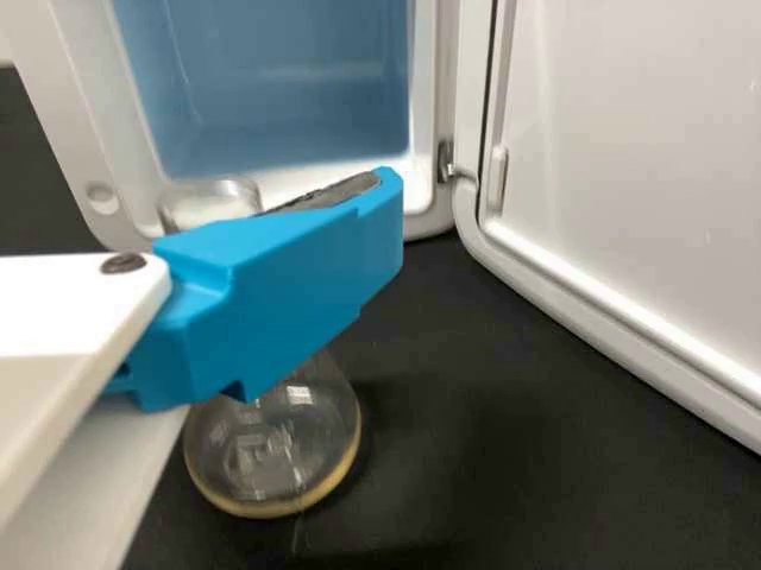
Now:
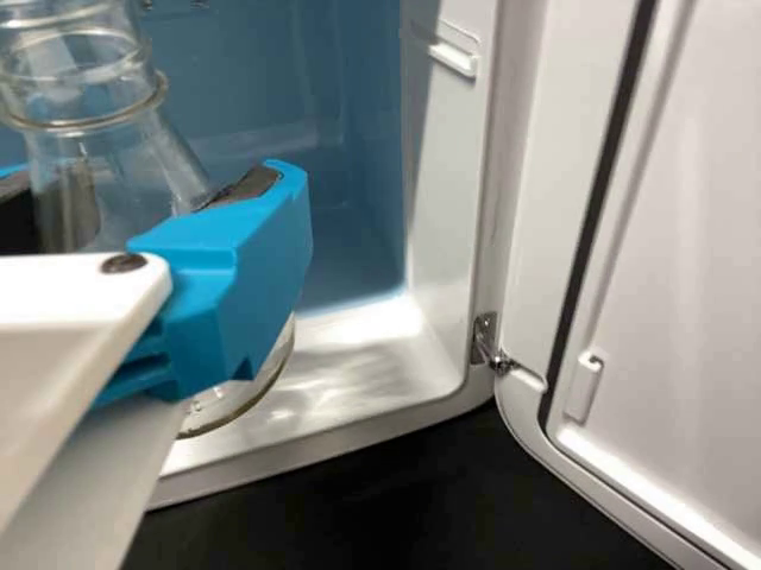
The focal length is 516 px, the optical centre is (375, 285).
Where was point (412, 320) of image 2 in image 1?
[409, 172]
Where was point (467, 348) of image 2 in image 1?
[434, 170]
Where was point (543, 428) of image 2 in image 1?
[477, 221]
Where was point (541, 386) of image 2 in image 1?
[476, 189]
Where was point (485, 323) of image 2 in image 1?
[448, 151]
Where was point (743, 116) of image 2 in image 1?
out of view
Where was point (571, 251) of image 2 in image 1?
[484, 65]
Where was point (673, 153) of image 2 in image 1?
out of view
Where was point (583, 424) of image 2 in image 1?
[500, 212]
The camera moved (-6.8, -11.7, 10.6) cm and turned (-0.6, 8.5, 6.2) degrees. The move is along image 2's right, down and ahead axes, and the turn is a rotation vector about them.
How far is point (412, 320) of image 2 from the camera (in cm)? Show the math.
Match in image 1: (409, 172)
Lens distortion: small
With the camera's turn undone = (409, 172) rotated by (0.6, -8.5, -6.2) degrees = (320, 167)
Parallax in y = 167 - 320 = -153 px
Pixels from centre = 167 - 285 = -118 px
Depth = (focal length × move down - pixels from centre × move ahead) / parallax = (516 × (-11.7) - (-118) × 10.6) / (-153) = (-6037.2 - (-1250.8)) / (-153) = -4786.4 / (-153) = 31.3 cm
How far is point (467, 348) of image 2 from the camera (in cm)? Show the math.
Match in image 1: (434, 170)
Lens distortion: small
With the camera's turn undone = (434, 170) rotated by (0.6, -8.5, -6.2) degrees = (344, 163)
Parallax in y = 163 - 348 = -185 px
Pixels from centre = 163 - 285 = -122 px
Depth = (focal length × move down - pixels from centre × move ahead) / parallax = (516 × (-11.7) - (-122) × 10.6) / (-185) = (-6037.2 - (-1293.2)) / (-185) = -4744 / (-185) = 25.6 cm
